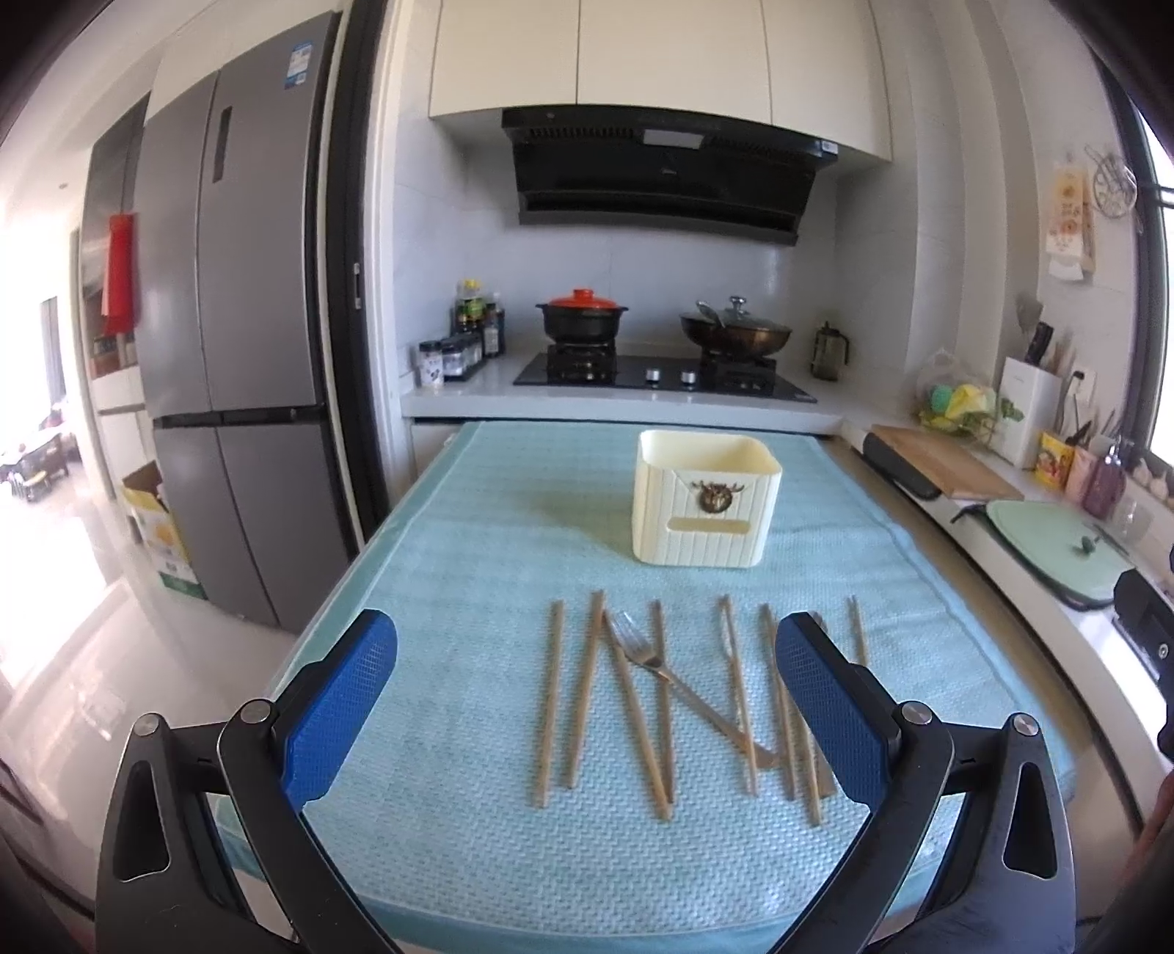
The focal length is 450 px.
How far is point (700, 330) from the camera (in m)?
1.094
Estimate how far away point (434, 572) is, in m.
0.497
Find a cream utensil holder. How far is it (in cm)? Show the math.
Location: (703, 505)
Edges: (634, 495), (774, 505)
Span in pixels = √((774 − 634)² + (505 − 495)²) = 140 px
Actual span ≈ 16.0 cm
Distance from the camera = focal length × actual span ÷ span in pixels = 450 × 16.0 ÷ 140 = 51.4 cm
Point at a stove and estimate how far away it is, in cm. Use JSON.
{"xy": [569, 365], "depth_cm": 115.2}
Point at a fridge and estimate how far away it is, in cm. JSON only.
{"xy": [279, 508], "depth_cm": 103.9}
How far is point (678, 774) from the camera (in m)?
0.280
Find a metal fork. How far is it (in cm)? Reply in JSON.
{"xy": [637, 647], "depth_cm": 40.2}
